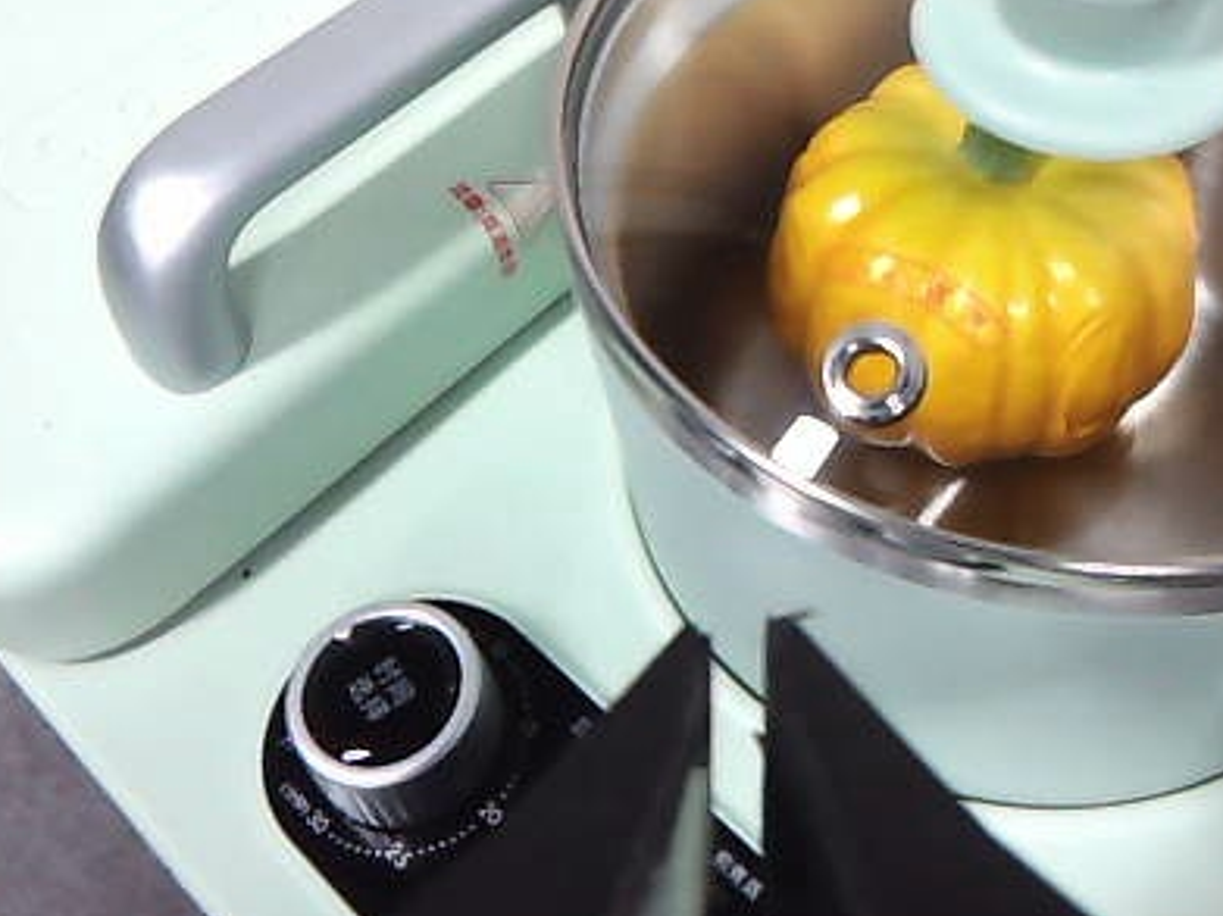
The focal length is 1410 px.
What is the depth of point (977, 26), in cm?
19.4
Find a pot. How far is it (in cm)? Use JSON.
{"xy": [1177, 601], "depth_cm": 17.2}
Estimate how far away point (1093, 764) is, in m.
0.22
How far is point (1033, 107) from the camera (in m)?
0.19
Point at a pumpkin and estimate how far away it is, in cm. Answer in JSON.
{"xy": [1036, 273], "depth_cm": 24.5}
